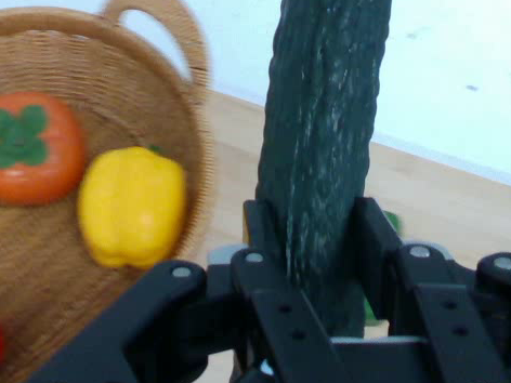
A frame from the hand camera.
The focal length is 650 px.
Query: Which wording, closer to or farther from, turns 'the long dark green cucumber at (330,97) is ___ the lens than the yellow bell pepper at (132,205)' into a correct statement?
Result: closer to
Query: Which side of the frame should the arm head for if it wants to avoid the yellow bell pepper at (132,205): right or left?
Result: right
Query: Suppose a gust pushed the long dark green cucumber at (330,97) rightward in the camera's view. Would that bring it nearer to the orange persimmon at (23,149) side to side?
Result: no
Query: If the photo were read like a map with north at the top, which of the yellow bell pepper at (132,205) or the long dark green cucumber at (330,97) would be further north?
Result: the long dark green cucumber
Query: If the photo were read like a map with north at the top, which of the yellow bell pepper at (132,205) or the long dark green cucumber at (330,97) would be further north?
Result: the long dark green cucumber
Query: On a centred gripper, which side is a bumper pad against the yellow bell pepper at (132,205) least needed, right or left?
Result: right
